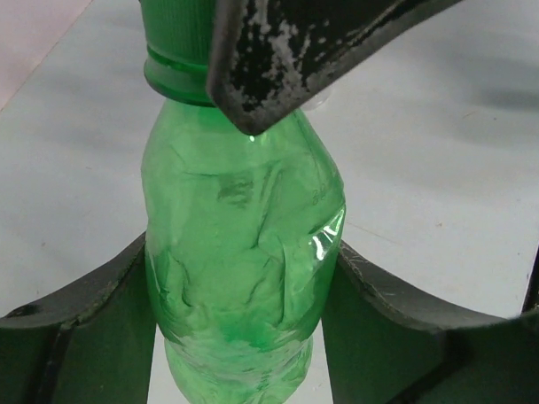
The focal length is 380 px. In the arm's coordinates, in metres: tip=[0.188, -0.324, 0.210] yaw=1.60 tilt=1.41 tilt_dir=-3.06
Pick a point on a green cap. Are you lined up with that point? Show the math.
Green cap: pixel (177, 0)
Spot straight below the gripper: (313, 328)
Offset right in the image ≈ 0.020 m (measured parallel to the ground, though from here the point appears left of the landing spot)
Offset up in the image ≈ -0.003 m
Image right, in the arm's axes = (cos(yaw), sin(yaw)) = (cos(1.60), sin(1.60)) = (-0.029, 1.000)
Image up, in the arm's axes = (-sin(yaw), cos(yaw)) = (-1.000, -0.029)
Move = offset right × image right + offset up × image up = 0.020 × (-0.029, 1.000) + (-0.003) × (-1.000, -0.029) = (0.002, 0.020) m
Target = tip + move = (0.188, -0.324) + (0.002, 0.020) = (0.190, -0.304) m
Distance to move = √(0.002² + 0.020²) = 0.02010 m
Lined up (within 0.02 m)? 0.02010 ≥ 0.02, so no
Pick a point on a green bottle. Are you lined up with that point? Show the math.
Green bottle: pixel (243, 191)
Spot straight below the gripper: (313, 328)
Offset right in the image ≈ 0.021 m (measured parallel to the ground, though from here the point appears left of the landing spot)
Offset up in the image ≈ -0.021 m (measured parallel to the ground, though from here the point appears above the landing spot)
Image right, in the arm's axes = (cos(yaw), sin(yaw)) = (cos(1.60), sin(1.60)) = (-0.029, 1.000)
Image up, in the arm's axes = (-sin(yaw), cos(yaw)) = (-1.000, -0.029)
Move = offset right × image right + offset up × image up = 0.021 × (-0.029, 1.000) + (-0.021) × (-1.000, -0.029) = (0.020, 0.022) m
Target = tip + move = (0.188, -0.324) + (0.020, 0.022) = (0.208, -0.302) m
Distance to move = √(0.020² + 0.022²) = 0.030 m
Lined up (within 0.02 m)? 0.030 ≥ 0.02, so no
